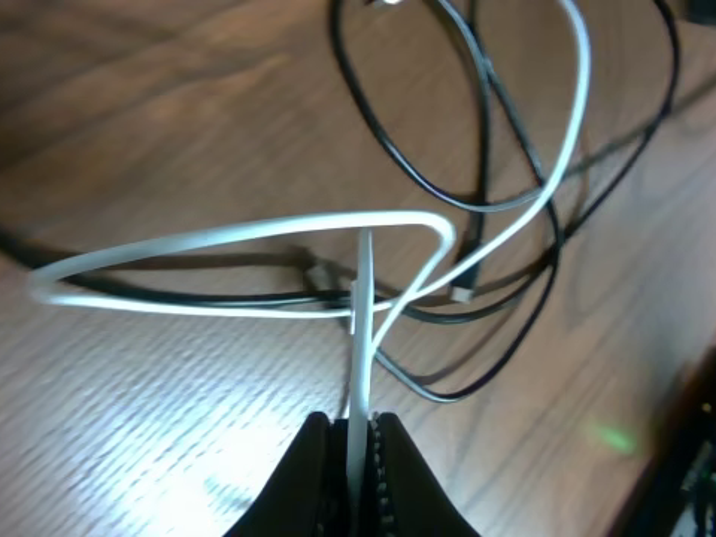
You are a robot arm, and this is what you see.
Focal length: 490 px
1. Need depth of the spot at [446, 404] from the camera. Report lengths in centimetres.
24.7cm
2. What distance separates the spot at [139, 44] from the spot at [679, 451] (centimetres)?
44.8cm
3. How far back from the lens is the spot at [139, 44] (centimetres)?
15.9cm
4. Give the depth of the spot at [679, 451] relative to the camera. Report lengths in centimetres.
37.8cm
5. I need the actual distance from the spot at [27, 388] to the spot at [643, 251], not the on-screen one. Report lengths in centimetres.
35.7cm
6. Estimate how far from the lens the spot at [643, 251] is. Report lengths in centimetres.
33.4cm
7. What is the Euclidean distance between the spot at [105, 313] and the spot at [181, 290] (centimetres)?
2.6cm
8. From where this photo was taken, how far away is the spot at [105, 313] (centimetres)?
16.0cm
